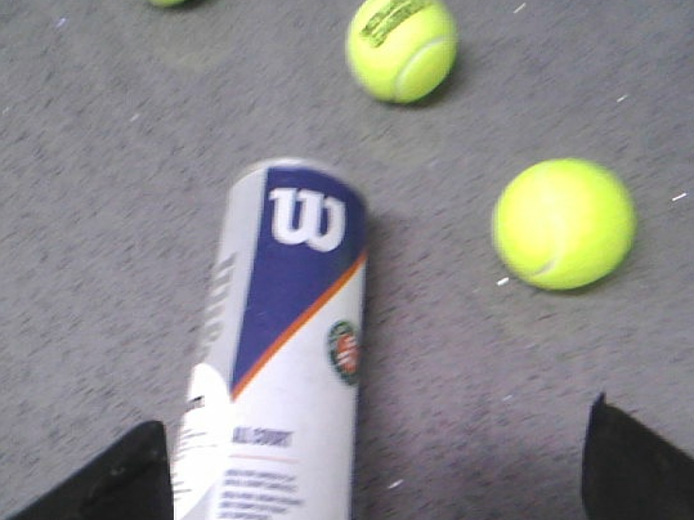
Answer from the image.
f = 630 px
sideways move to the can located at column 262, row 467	Left: 4.3 cm
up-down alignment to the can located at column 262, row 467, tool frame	Down: 7.6 cm
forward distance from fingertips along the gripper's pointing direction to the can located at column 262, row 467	10.1 cm
